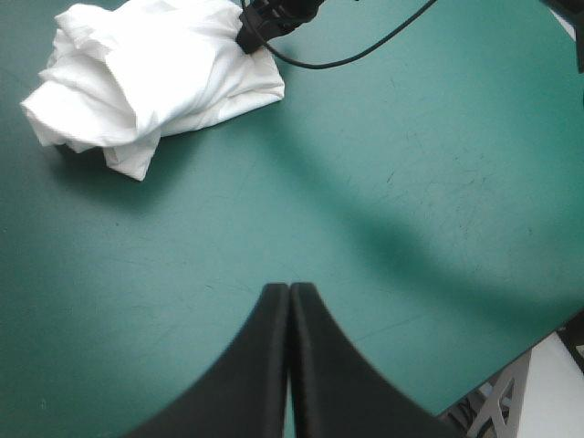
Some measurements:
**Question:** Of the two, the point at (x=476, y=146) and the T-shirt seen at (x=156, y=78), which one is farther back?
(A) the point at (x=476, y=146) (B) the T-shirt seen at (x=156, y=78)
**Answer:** (A)

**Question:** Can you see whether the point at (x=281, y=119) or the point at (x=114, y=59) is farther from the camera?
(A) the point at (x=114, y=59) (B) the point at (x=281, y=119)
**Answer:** (B)

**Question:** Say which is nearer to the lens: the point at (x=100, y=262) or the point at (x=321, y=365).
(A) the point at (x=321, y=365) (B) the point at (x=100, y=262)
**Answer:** (A)

